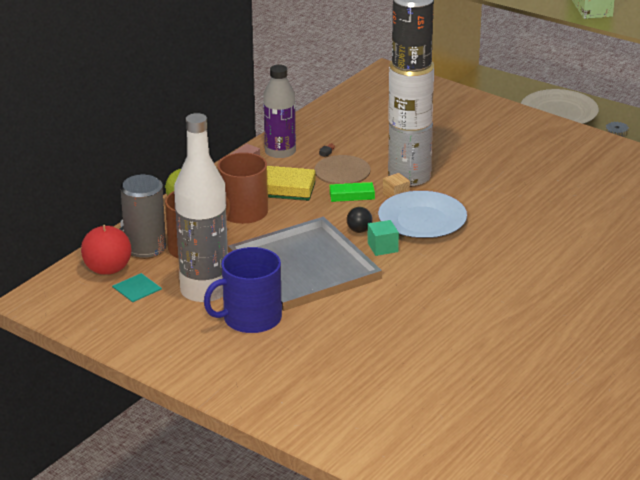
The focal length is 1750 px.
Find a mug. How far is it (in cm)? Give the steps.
Pixel: (249, 290)
Endpoints: (243, 248), (243, 331)
Apparent size = 331 - 248 = 83 px
True size ≈ 12.7 cm
Depth = focal length * true size / apparent size = 1750 * 12.7 / 83 = 267.8 cm
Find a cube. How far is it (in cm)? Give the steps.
Pixel: (383, 237)
Endpoints: (380, 221), (385, 253)
Apparent size = sqrt((385 - 380)^2 + (253 - 221)^2) = 32 px
True size ≈ 5.2 cm
Depth = focal length * true size / apparent size = 1750 * 5.2 / 32 = 284.4 cm
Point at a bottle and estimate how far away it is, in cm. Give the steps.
Pixel: (279, 114)
Endpoints: (278, 64), (280, 157)
Apparent size = sqrt((280 - 278)^2 + (157 - 64)^2) = 93 px
True size ≈ 16.8 cm
Depth = focal length * true size / apparent size = 1750 * 16.8 / 93 = 316.1 cm
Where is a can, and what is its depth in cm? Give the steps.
Pixel: (410, 154)
Endpoints: (388, 153), (431, 154)
Apparent size = sqrt((431 - 388)^2 + (154 - 153)^2) = 43 px
True size ≈ 7.3 cm
Depth = focal length * true size / apparent size = 1750 * 7.3 / 43 = 297.1 cm
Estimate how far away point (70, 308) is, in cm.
268.6
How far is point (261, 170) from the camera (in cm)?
290.7
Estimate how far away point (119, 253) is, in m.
2.726
